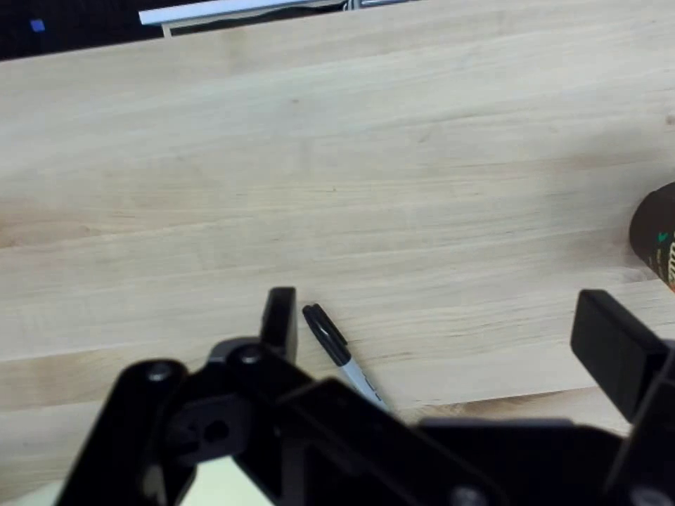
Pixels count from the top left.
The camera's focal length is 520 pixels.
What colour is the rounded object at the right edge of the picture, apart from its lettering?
Dark brown
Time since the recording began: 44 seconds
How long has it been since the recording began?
It has been 44 seconds since the recording began.
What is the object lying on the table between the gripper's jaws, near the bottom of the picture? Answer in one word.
Marker
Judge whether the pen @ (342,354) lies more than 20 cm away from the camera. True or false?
True.
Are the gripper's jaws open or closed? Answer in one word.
Open
